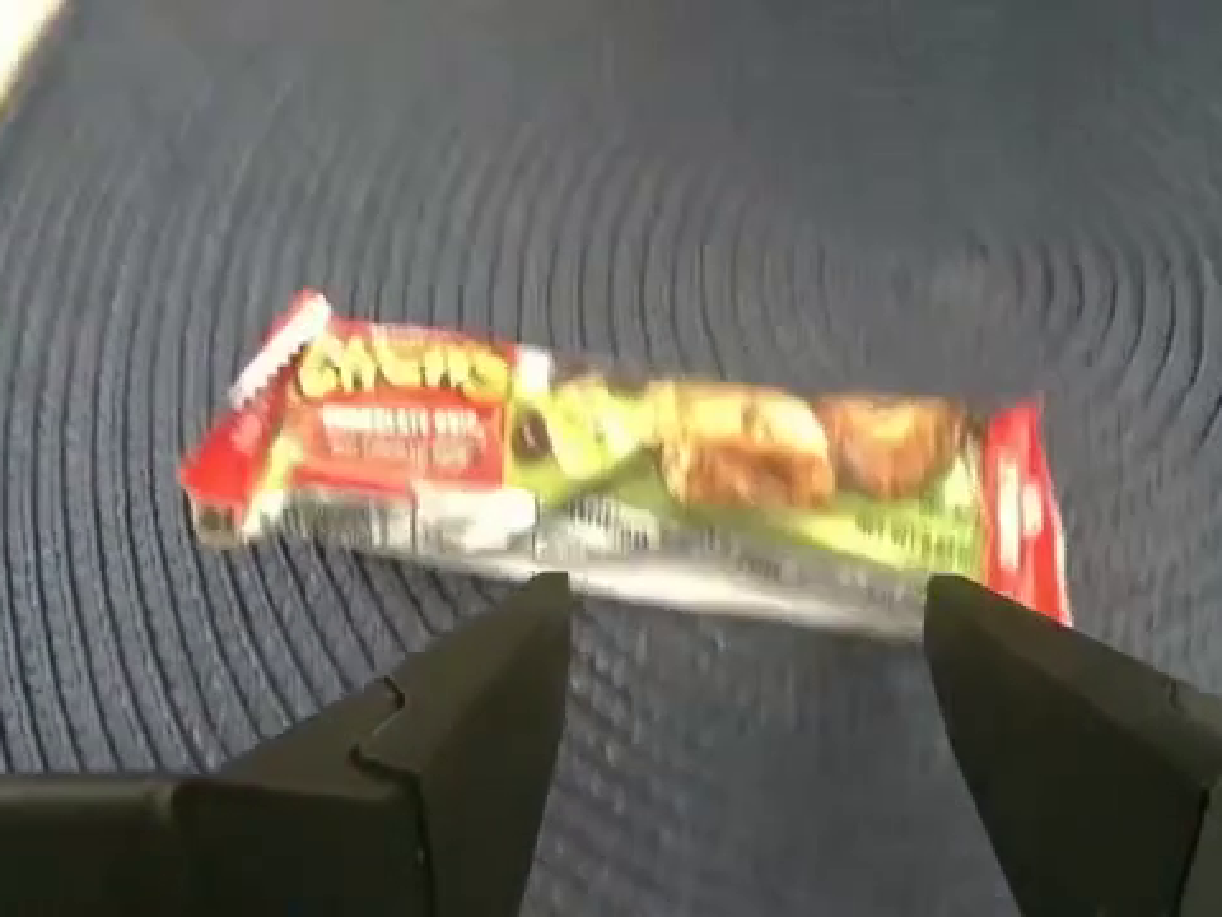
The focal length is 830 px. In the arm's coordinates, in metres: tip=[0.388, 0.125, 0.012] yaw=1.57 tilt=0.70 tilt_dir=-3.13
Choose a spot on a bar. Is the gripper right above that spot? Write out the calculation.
Bar: at (622, 459)
Spot straight below the gripper: (740, 631)
Offset right in the image: about -0.018 m
Offset up in the image: about 0.022 m
Image right, in the arm's axes = (cos(yaw), sin(yaw)) = (cos(1.57), sin(1.57)) = (0.001, 1.000)
Image up, in the arm's axes = (-sin(yaw), cos(yaw)) = (-1.000, 0.001)
Move = offset right * image right + offset up * image up = -0.018 * (0.001, 1.000) + 0.022 * (-1.000, 0.001) = (-0.022, -0.018) m
Goal = tip + move = (0.388, 0.125) + (-0.022, -0.018) = (0.366, 0.107) m
Distance to move = sqrt((-0.022)^2 + (-0.018)^2) = 0.028 m
Lined up (within 0.02 m)? 0.028 >= 0.02, so no
